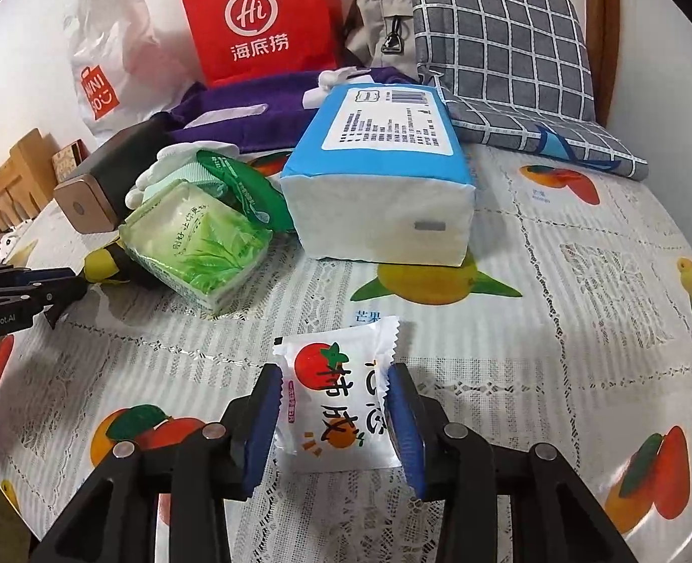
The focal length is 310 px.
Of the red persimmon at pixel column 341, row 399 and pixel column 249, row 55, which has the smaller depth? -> red persimmon at pixel column 341, row 399
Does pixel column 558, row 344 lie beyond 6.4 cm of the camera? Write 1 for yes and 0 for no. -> 1
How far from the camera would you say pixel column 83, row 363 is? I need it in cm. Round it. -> 14
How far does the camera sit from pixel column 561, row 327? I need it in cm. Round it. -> 13
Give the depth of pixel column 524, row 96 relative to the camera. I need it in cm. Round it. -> 31
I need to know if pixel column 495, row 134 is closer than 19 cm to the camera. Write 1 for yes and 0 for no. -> 0
